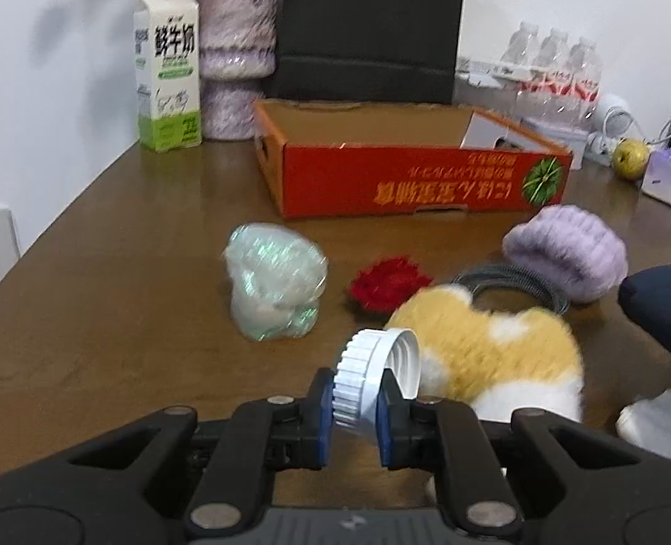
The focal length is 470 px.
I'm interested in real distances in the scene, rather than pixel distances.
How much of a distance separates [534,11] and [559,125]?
0.21 m

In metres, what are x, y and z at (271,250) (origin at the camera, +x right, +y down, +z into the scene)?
(-0.036, -0.012, 0.261)

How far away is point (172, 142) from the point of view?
0.60 m

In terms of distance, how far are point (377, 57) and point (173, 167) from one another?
316 mm

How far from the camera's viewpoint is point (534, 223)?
0.33 metres

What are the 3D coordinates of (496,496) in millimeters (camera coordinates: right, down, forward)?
(24, 35, 63)

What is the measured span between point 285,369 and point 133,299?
126 mm

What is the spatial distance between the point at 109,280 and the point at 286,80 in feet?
1.36

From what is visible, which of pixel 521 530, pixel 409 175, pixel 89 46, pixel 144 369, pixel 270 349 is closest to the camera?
pixel 521 530

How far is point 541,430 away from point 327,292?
24.6 cm

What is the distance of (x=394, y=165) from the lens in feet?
1.37

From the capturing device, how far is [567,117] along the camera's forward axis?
71.9 cm

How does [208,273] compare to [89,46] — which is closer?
[208,273]

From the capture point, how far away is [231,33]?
562mm

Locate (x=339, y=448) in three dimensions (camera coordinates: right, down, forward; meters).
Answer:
(0.001, 0.082, 0.210)

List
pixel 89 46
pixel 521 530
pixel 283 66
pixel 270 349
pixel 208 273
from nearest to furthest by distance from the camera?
pixel 521 530, pixel 270 349, pixel 208 273, pixel 283 66, pixel 89 46

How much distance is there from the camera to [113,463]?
3.03 inches

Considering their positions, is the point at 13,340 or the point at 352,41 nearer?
the point at 13,340

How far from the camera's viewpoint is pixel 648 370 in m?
0.26

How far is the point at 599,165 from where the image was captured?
0.73 m

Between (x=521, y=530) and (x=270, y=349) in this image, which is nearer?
(x=521, y=530)

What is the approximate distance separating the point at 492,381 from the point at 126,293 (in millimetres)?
245

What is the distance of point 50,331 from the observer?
0.26 meters
